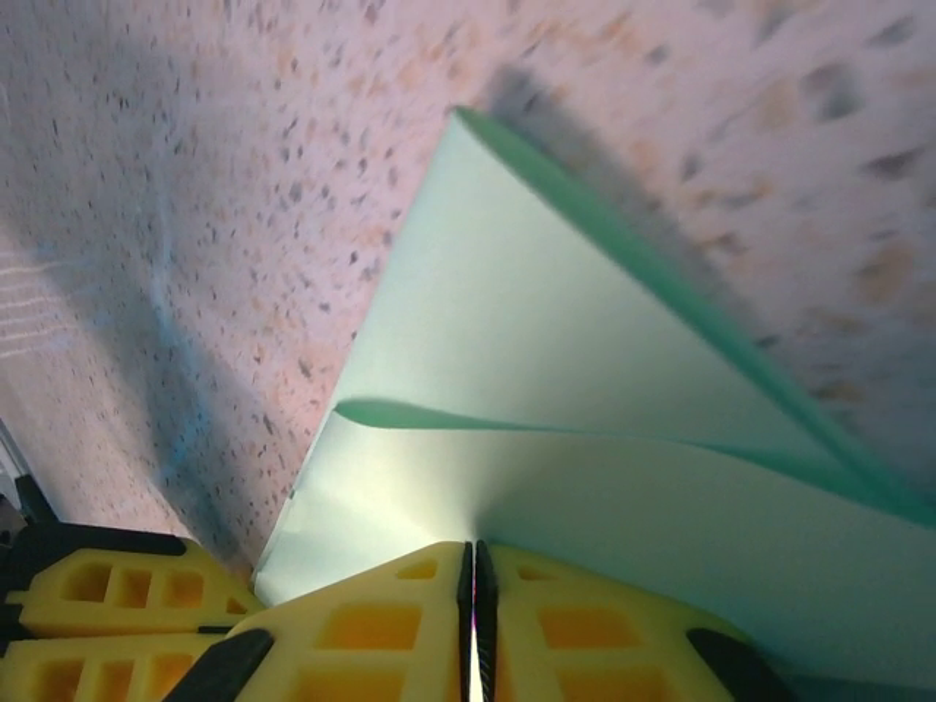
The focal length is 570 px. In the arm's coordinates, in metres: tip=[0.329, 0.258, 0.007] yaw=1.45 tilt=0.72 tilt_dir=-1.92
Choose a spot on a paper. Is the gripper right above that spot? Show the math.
Paper: pixel (531, 347)
Going straight down, the gripper lands at: (484, 564)
Gap right in the image: about 0.010 m
Gap up in the image: about 0.041 m
Image right, in the arm's axes = (cos(yaw), sin(yaw)) = (cos(1.45), sin(1.45)) = (0.121, 0.993)
Image up, in the arm's axes = (-sin(yaw), cos(yaw)) = (-0.993, 0.121)
Move = gap right * image right + gap up * image up = 0.010 * (0.121, 0.993) + 0.041 * (-0.993, 0.121) = (-0.040, 0.015) m
Target = tip + move = (0.329, 0.258) + (-0.040, 0.015) = (0.289, 0.273) m
Distance to move = sqrt((-0.040)^2 + 0.015^2) = 0.043 m
Lined up (within 0.02 m)? 0.043 >= 0.02, so no
